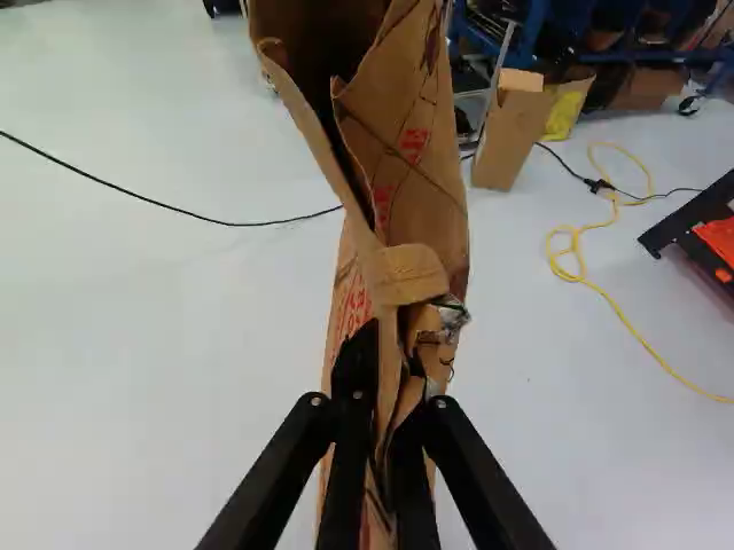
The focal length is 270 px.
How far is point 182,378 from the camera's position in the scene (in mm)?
868

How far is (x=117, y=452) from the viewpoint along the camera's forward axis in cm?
75.6

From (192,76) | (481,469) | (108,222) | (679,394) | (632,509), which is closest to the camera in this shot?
(481,469)

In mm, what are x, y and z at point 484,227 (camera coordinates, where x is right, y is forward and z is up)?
(491, 1244, 272)

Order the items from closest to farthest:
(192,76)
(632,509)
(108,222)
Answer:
(632,509)
(108,222)
(192,76)

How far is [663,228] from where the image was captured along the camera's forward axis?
1.15 meters

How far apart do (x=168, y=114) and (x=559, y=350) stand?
2453 millimetres

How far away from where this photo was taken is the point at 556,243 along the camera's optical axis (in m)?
1.21

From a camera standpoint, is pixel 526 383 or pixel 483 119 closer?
pixel 526 383

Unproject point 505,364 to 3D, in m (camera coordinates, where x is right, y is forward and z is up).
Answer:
(0.433, 0.920, -0.263)

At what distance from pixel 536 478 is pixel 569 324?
21.19 inches

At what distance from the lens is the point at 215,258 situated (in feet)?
3.65

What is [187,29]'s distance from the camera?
247.4 centimetres

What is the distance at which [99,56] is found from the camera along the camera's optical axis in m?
2.15

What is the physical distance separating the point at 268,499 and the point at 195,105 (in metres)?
2.34

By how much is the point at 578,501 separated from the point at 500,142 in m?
1.31

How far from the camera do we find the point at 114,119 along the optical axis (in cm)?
163.1

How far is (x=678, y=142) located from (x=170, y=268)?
9.873 ft

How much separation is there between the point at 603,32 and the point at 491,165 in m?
0.94

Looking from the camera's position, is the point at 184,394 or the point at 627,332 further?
the point at 627,332

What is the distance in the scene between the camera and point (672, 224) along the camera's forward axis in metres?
1.11

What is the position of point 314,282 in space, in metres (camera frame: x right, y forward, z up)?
(-0.242, 1.067, 0.018)

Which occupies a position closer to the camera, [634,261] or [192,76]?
[634,261]
